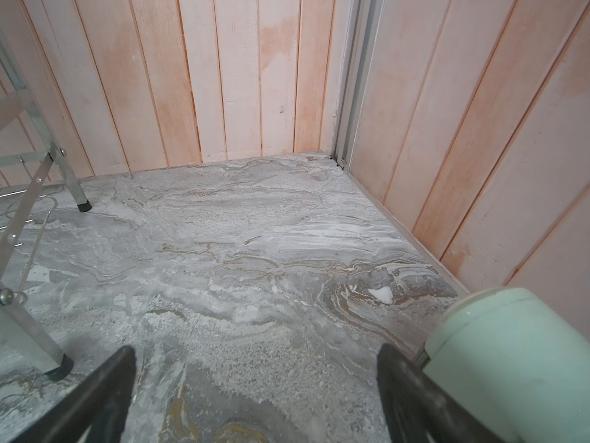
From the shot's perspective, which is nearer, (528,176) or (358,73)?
(528,176)

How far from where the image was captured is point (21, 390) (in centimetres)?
15.3

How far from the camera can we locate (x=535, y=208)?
0.263 meters

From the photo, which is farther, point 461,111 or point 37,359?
point 461,111

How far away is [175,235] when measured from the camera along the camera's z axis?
29.0 centimetres

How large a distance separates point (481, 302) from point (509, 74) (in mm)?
229

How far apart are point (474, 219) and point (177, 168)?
0.433 m

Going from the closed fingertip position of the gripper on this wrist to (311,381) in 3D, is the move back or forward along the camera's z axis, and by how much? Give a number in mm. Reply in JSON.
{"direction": "forward", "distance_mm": 94}

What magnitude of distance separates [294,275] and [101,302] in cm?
19.1

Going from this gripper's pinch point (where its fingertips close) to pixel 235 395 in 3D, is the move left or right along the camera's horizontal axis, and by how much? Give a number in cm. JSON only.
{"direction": "left", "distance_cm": 2.7}

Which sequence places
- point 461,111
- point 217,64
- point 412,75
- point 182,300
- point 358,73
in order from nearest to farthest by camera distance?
1. point 182,300
2. point 461,111
3. point 412,75
4. point 217,64
5. point 358,73

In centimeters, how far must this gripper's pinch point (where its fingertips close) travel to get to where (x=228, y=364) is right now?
11.5

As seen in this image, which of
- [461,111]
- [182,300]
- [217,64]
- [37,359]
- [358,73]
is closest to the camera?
[37,359]

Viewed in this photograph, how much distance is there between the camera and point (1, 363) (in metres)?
0.163

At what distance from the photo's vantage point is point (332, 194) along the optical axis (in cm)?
38.2

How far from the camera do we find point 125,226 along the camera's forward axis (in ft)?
0.961

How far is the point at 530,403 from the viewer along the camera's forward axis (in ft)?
0.408

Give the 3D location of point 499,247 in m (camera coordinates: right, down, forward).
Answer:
(0.207, 0.025, 0.296)

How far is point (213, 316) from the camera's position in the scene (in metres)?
0.215

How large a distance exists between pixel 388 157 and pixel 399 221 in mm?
97

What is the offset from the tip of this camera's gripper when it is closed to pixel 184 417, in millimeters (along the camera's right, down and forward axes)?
(-58, 76, 65)

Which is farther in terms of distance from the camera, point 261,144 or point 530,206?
point 261,144

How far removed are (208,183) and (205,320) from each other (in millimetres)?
234

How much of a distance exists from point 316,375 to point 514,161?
262mm

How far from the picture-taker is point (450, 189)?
1.100 feet

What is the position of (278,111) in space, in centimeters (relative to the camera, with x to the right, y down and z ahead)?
(-3.5, -19.4, 46.3)

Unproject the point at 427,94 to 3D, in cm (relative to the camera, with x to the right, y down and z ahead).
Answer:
(16.4, -15.3, 34.7)
